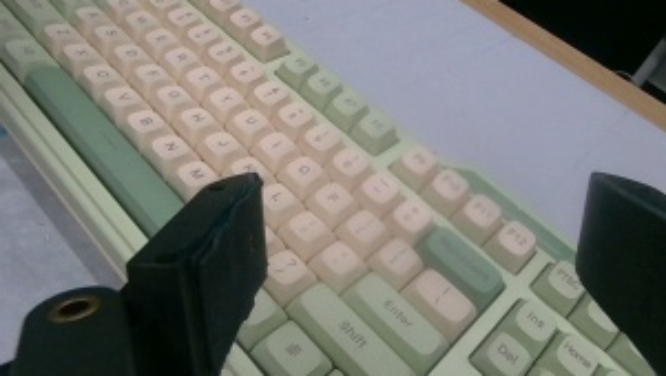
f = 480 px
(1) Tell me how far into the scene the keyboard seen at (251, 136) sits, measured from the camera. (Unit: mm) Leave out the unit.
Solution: 226
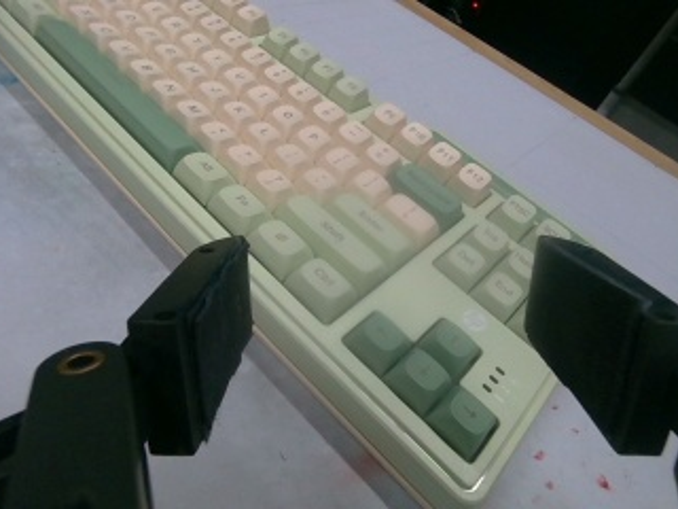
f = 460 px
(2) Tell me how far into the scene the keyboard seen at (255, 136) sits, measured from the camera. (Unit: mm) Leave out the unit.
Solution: 213
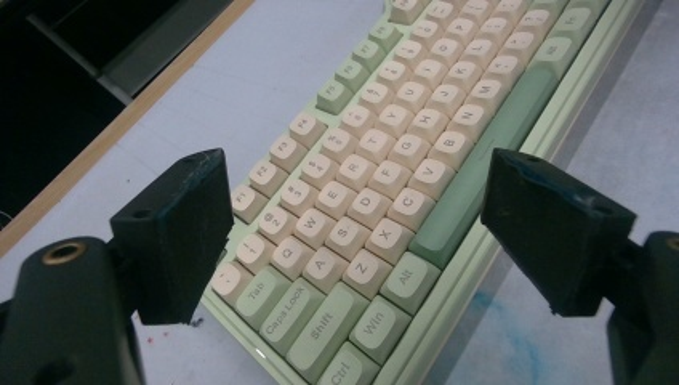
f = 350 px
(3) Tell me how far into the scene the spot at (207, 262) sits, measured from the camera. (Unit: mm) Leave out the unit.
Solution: 88
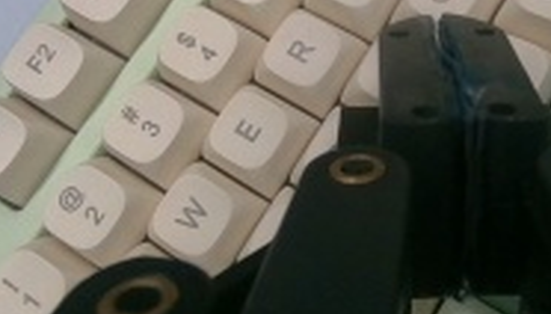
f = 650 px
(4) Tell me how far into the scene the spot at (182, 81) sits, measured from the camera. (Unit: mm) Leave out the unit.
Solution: 134
